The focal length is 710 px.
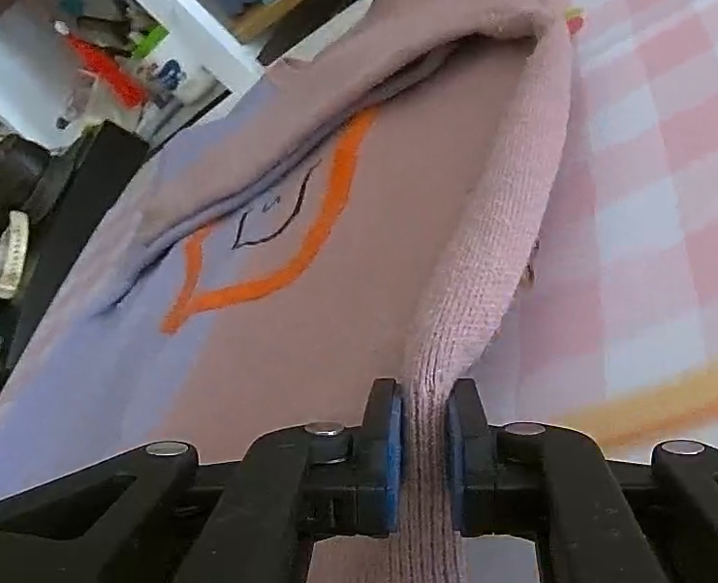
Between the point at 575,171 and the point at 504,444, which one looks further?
the point at 575,171

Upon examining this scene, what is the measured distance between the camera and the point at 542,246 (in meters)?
0.219

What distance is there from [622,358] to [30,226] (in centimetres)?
78.2

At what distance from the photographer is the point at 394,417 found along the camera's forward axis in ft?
0.384

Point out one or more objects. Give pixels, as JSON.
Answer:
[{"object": "sweater", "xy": [499, 198]}]

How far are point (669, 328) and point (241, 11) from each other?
674 mm

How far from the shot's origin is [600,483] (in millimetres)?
81

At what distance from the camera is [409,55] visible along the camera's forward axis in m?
0.296

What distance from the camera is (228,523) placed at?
74 millimetres

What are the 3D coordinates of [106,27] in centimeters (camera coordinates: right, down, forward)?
(-36.1, -36.1, 92.8)

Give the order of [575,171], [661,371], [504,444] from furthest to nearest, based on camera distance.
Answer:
[575,171] → [661,371] → [504,444]

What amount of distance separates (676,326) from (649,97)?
9.9 cm

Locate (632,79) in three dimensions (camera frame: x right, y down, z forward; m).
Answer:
(0.097, -0.074, 0.237)

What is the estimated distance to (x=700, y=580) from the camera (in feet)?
0.223

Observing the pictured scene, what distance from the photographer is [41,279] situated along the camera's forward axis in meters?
0.729

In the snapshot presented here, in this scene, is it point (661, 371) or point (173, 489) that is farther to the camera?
point (661, 371)

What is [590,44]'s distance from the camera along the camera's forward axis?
0.275 m
